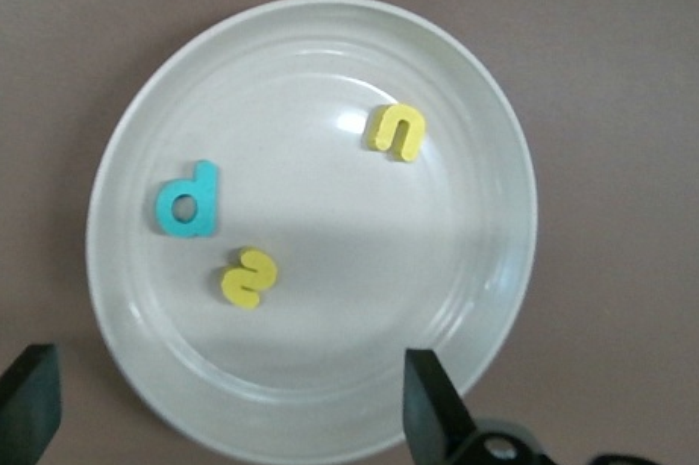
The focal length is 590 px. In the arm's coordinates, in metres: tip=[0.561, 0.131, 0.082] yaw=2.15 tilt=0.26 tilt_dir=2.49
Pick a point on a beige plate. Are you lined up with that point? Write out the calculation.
Beige plate: at (467, 282)
Spot straight below the gripper: (197, 282)
Offset right in the picture ~ 0.128 m
Offset up in the picture ~ -0.009 m
Picture right, in the arm's axes = (cos(yaw), sin(yaw)) = (cos(2.15), sin(2.15)) = (-0.547, 0.837)
Picture up, in the arm's axes = (-sin(yaw), cos(yaw)) = (-0.837, -0.547)
Move = offset right * picture right + offset up * picture up = 0.128 * (-0.547, 0.837) + (-0.009) * (-0.837, -0.547) = (-0.062, 0.112) m
Target = tip + move = (0.561, 0.131) + (-0.062, 0.112) = (0.499, 0.243) m
Length of the move = sqrt((-0.062)**2 + 0.112**2) = 0.128 m
Lined up (within 0.02 m)? 0.128 >= 0.02, so no
